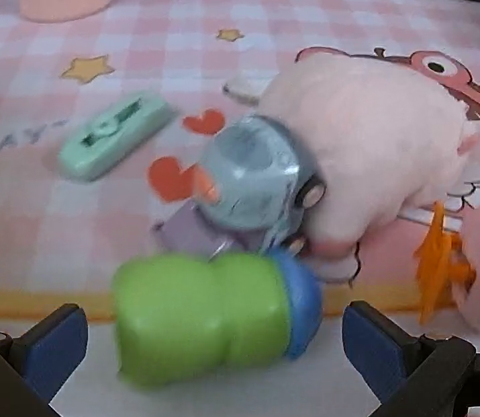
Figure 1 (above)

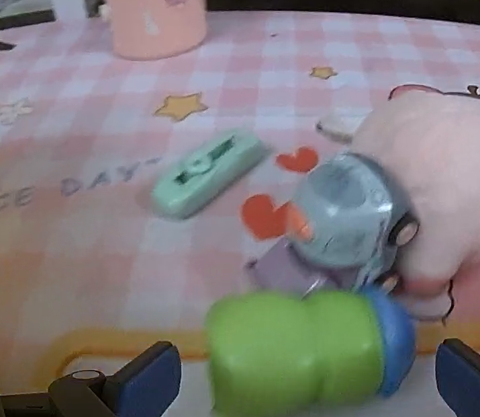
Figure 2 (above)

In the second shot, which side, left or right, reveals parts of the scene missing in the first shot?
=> left
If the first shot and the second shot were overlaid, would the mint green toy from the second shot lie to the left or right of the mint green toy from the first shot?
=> right
